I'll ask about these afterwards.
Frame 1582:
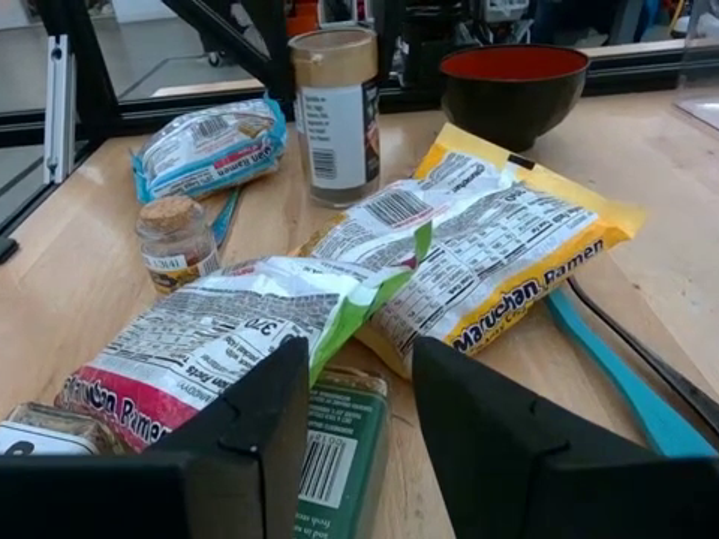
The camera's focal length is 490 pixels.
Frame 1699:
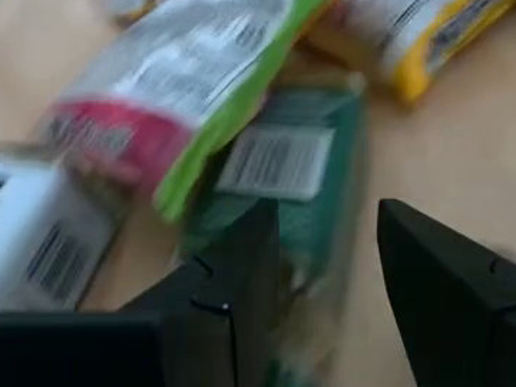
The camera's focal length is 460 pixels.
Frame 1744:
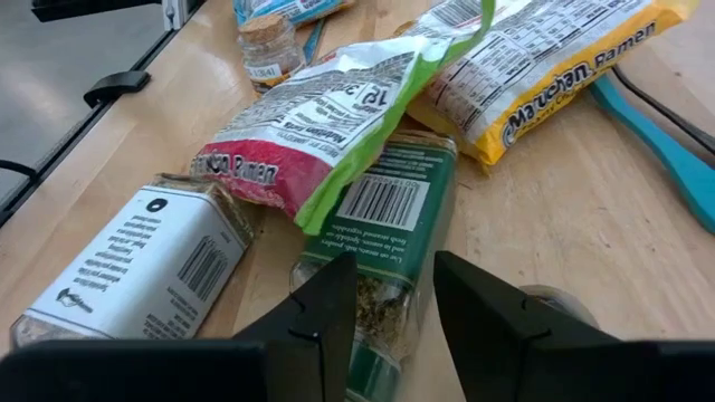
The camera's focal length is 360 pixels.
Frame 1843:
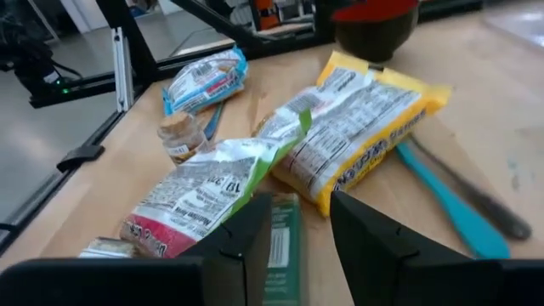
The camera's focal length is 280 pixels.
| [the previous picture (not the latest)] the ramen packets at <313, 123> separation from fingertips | 58 mm. |
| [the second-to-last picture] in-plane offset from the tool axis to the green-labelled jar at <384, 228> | Left by 2 mm and up by 4 mm. |
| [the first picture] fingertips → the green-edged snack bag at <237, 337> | 60 mm. |
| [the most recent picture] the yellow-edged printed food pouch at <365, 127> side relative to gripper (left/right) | Right. |
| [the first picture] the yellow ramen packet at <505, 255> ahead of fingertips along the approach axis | 111 mm. |
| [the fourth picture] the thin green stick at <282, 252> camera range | 144 mm. |
